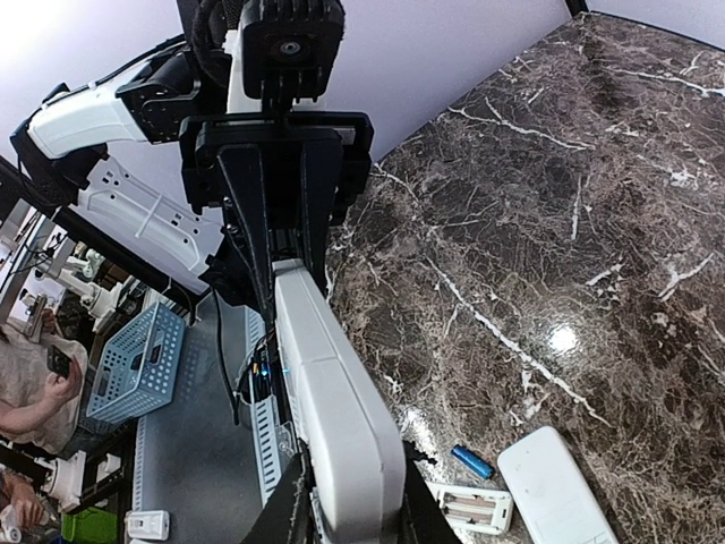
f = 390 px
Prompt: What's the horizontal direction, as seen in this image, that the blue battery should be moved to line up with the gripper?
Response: Left

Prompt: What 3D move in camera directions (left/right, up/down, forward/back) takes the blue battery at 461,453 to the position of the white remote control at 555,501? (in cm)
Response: 5.4cm right; 1.1cm down; 7.7cm back

